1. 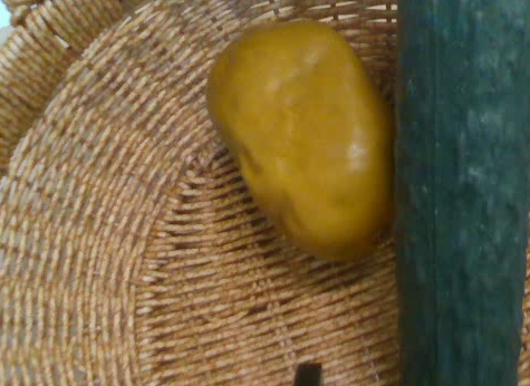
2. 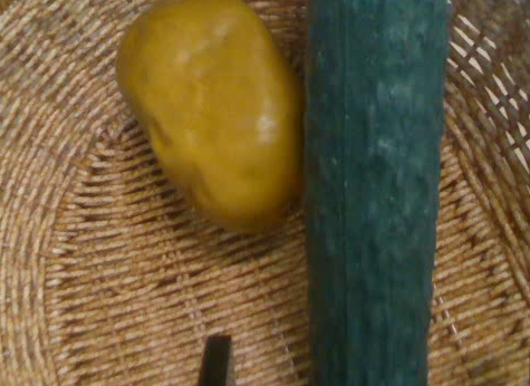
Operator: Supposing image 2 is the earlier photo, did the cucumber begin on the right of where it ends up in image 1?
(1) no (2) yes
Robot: (1)
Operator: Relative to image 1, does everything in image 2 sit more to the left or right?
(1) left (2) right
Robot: (1)
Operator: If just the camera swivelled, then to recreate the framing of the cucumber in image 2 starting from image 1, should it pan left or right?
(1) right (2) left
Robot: (1)
